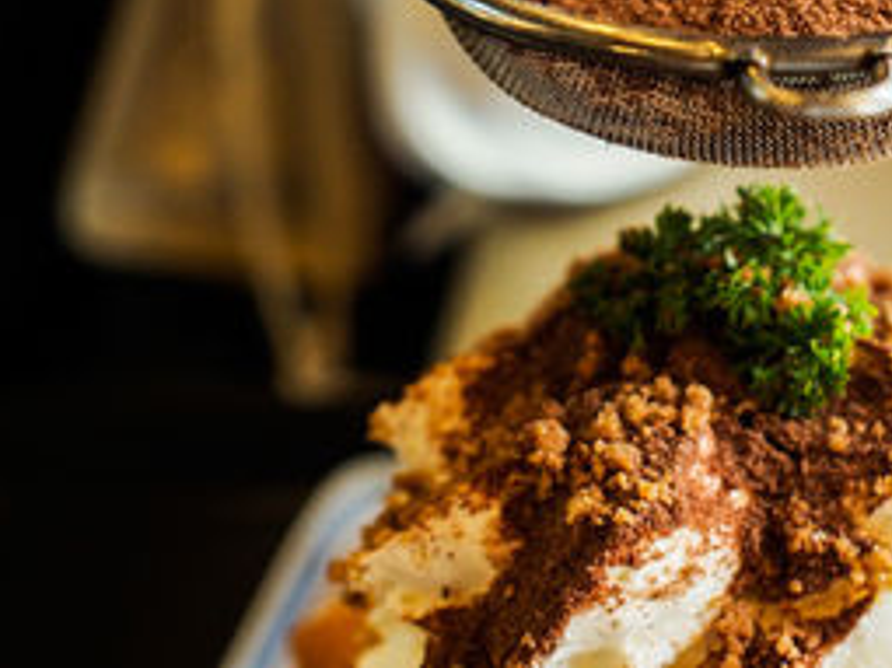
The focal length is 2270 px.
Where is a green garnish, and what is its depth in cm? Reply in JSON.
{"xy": [736, 295], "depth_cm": 30.5}
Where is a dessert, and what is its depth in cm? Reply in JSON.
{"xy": [757, 477], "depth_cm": 30.1}
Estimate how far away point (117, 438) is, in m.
0.433
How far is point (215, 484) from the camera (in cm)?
42.9
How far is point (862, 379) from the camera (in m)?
0.310
